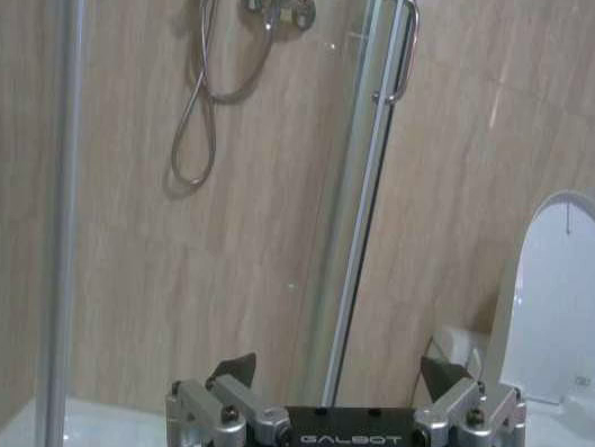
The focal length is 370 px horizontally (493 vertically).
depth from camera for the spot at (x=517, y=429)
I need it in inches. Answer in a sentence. It's 5.5 inches away.
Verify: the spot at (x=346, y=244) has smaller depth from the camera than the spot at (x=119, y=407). Yes.
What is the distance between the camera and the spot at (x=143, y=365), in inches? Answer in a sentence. It's 45.5 inches away.
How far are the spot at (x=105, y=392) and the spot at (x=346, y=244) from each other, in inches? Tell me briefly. Roughly 34.3 inches.
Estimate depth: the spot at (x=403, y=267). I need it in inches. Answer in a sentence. Its depth is about 46.5 inches.
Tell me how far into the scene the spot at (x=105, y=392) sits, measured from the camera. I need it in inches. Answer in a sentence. It's roughly 45.6 inches from the lens.
